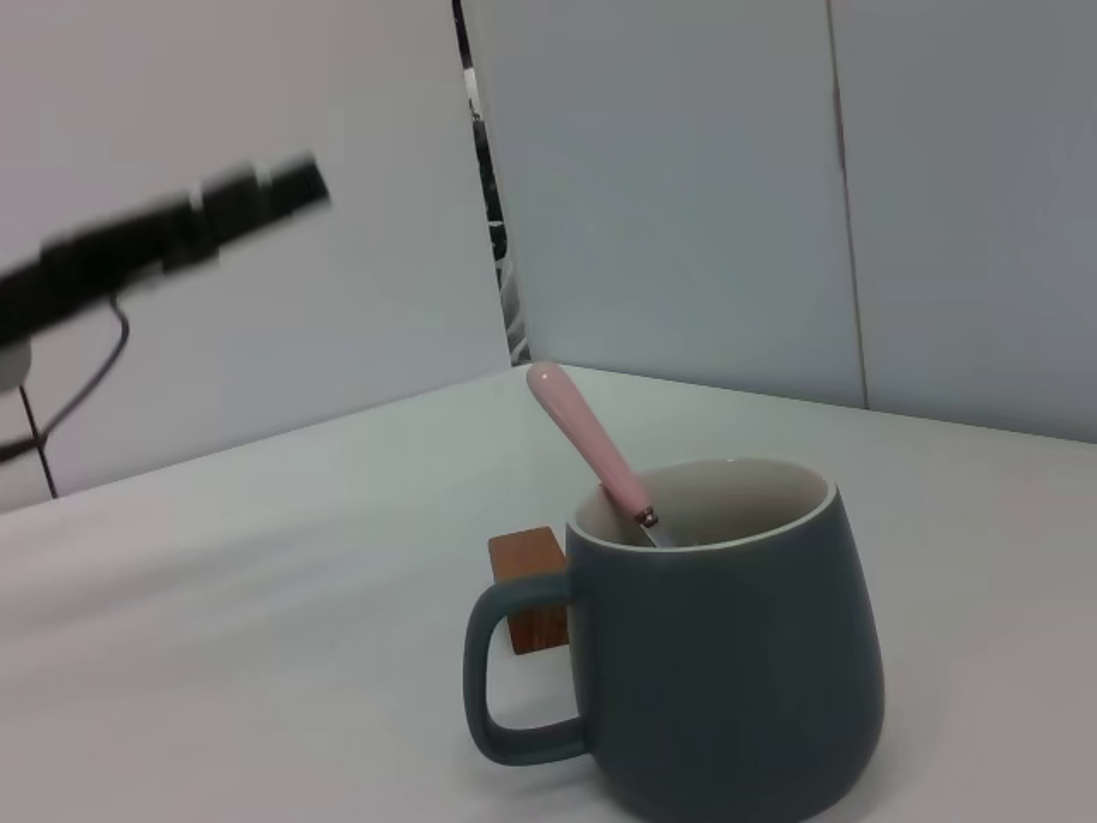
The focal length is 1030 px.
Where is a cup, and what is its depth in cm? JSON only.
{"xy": [729, 672], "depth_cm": 28.0}
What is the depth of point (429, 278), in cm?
94.8
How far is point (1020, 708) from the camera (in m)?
0.335
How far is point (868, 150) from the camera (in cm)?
63.6
